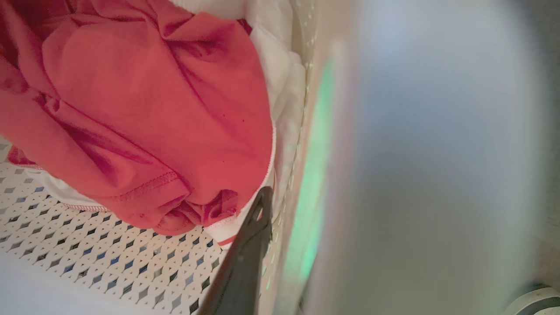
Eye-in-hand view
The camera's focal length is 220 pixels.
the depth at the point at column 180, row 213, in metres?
0.161
